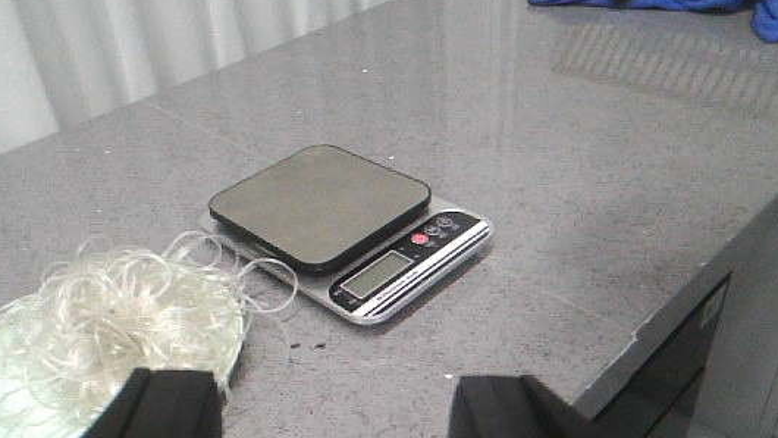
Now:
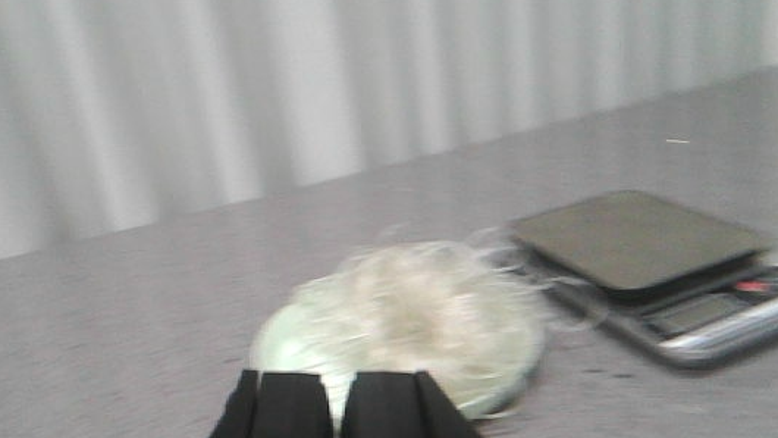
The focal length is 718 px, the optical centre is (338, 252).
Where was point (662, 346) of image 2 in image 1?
[348, 314]
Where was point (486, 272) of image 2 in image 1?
[189, 273]
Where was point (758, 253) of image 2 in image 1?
[427, 202]
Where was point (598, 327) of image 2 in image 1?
[300, 295]
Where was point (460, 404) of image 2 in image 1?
hidden
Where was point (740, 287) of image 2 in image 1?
[414, 239]
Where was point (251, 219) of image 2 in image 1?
out of view
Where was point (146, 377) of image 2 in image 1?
out of view
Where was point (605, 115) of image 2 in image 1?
[302, 42]
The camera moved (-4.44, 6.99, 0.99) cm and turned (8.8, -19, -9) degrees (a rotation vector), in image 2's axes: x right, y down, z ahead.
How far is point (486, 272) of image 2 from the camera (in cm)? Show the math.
In image 1: (189, 273)
Lens distortion: small
Without the rotation = (189, 273) rotated by (-8.8, 19, 9) degrees = (418, 379)
Shift in y = 379 - 272 = 107 px
Pixels from centre = 379 - 252 = 127 px
Depth = (focal length * move down - pixels from centre * move ahead) / shift = (718 * 6.99 - 127 * 0.99) / 107 = (5018.82 - 125.73) / 107 = 4893.09 / 107 = 45.7 cm
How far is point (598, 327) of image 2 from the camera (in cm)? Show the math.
In image 1: (300, 295)
Lens distortion: small
Without the rotation = (300, 295) rotated by (-8.8, 19, 9) degrees = (529, 425)
Shift in y = 425 - 327 = 98 px
Pixels from centre = 425 - 252 = 173 px
Depth = (focal length * move down - pixels from centre * move ahead) / shift = (718 * 6.99 - 173 * 0.99) / 98 = (5018.82 - 171.27) / 98 = 4847.55 / 98 = 49.5 cm
